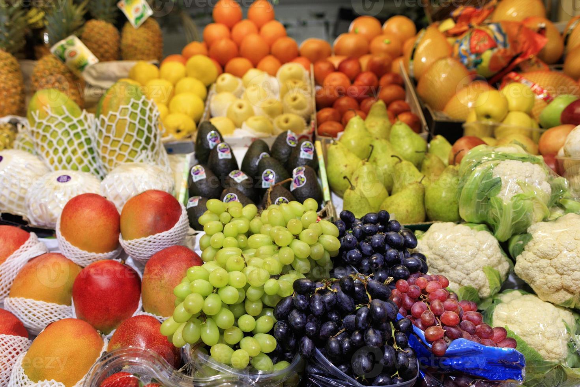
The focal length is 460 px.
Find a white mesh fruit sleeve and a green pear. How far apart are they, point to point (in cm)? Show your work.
White mesh fruit sleeve: at (130, 135), depth: about 93.6 cm
Green pear: at (444, 196), depth: about 80.0 cm
Difference across the image: about 59.9 cm
Depth difference = 93.6 - 80.0 = 13.6 cm
Total distance = sqrt(difference across the image^2 + depth difference^2) = sqrt(59.9^2 + 13.6^2) = 61.4 cm
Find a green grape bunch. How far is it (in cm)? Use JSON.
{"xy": [247, 278], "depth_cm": 55.0}
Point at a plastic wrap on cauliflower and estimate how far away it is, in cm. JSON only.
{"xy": [507, 189], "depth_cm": 71.2}
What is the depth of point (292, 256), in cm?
57.1
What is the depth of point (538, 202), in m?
0.703
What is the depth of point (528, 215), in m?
0.698
